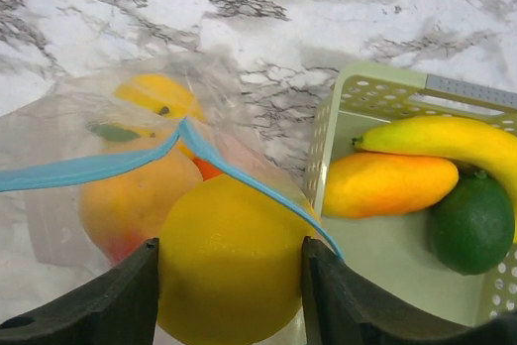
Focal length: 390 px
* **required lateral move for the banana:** right
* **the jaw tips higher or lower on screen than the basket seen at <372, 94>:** lower
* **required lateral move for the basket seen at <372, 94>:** right
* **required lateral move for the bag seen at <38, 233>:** left
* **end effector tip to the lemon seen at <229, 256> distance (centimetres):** 2.0
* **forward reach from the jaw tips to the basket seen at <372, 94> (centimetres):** 17.5
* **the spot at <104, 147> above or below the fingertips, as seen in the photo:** above
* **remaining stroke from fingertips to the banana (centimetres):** 13.9
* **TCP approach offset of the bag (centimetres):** 10.7
